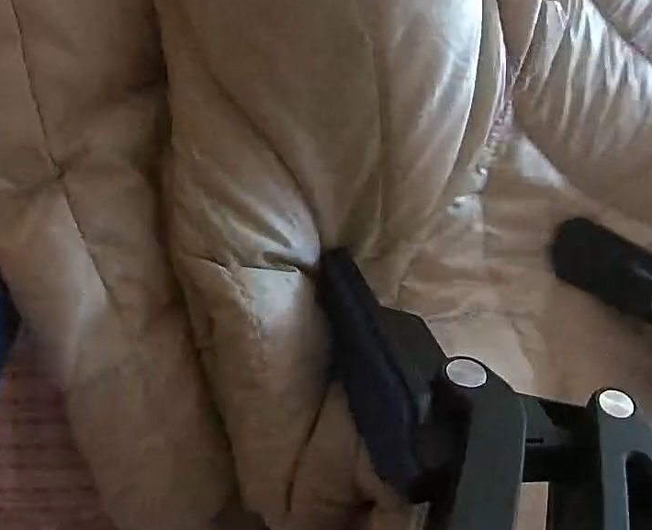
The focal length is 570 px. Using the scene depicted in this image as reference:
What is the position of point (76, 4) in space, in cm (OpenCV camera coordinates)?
(-4.3, -4.6, 8.4)

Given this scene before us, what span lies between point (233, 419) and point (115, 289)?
3.2 cm

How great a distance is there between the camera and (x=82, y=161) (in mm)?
89

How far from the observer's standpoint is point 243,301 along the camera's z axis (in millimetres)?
95

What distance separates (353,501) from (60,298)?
63mm

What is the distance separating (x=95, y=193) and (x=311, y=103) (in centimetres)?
4.1

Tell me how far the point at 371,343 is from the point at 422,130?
0.041 m

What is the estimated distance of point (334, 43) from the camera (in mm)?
90

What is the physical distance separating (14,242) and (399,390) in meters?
0.067

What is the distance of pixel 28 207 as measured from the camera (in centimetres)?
8.6

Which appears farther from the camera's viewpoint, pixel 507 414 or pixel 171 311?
pixel 171 311

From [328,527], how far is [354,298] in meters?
0.044

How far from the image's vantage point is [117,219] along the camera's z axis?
0.300 feet

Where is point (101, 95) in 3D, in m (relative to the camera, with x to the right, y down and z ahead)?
(-0.039, -0.029, 0.090)

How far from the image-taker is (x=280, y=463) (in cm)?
9.9

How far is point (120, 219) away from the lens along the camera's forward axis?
9.2 centimetres

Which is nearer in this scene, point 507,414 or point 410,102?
point 507,414

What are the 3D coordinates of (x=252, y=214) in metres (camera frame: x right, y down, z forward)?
(-0.013, -0.009, 0.095)

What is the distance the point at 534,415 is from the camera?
0.086 metres

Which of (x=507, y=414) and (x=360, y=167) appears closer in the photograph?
(x=507, y=414)

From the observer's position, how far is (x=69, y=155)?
0.088 meters
